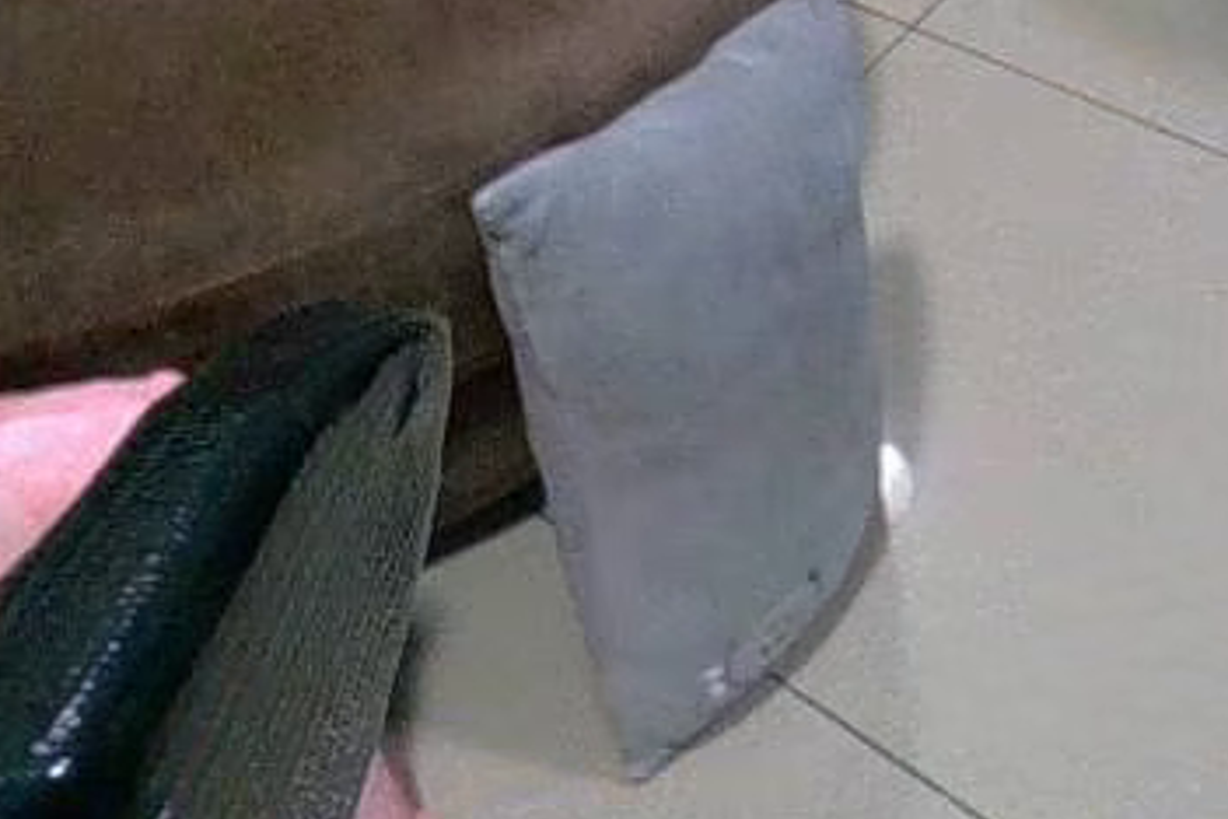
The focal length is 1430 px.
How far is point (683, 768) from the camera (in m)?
0.821
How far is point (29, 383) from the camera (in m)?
0.639
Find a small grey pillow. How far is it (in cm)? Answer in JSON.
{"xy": [680, 260], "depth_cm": 63.4}
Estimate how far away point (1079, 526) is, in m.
0.901
